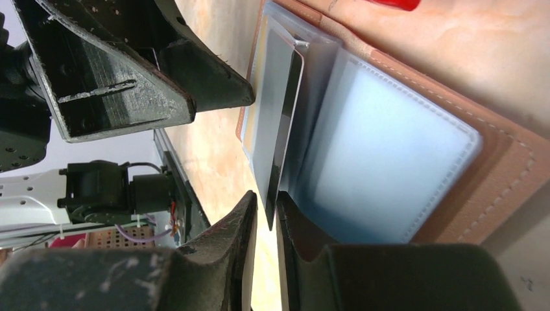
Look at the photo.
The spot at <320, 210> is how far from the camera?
11.9 cm from the camera.

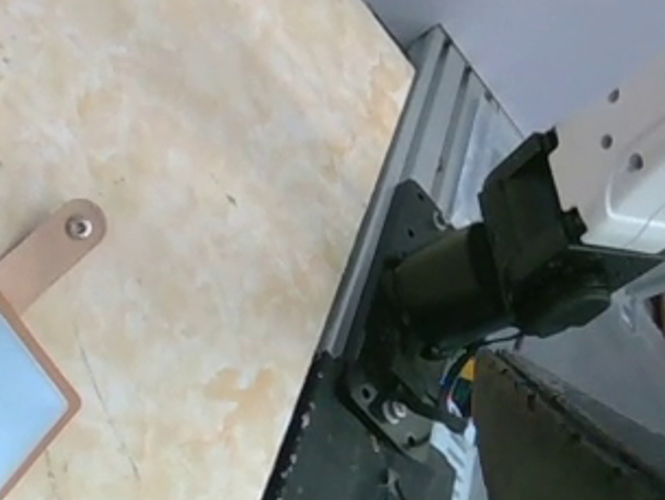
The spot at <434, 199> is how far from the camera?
67.9 cm from the camera.

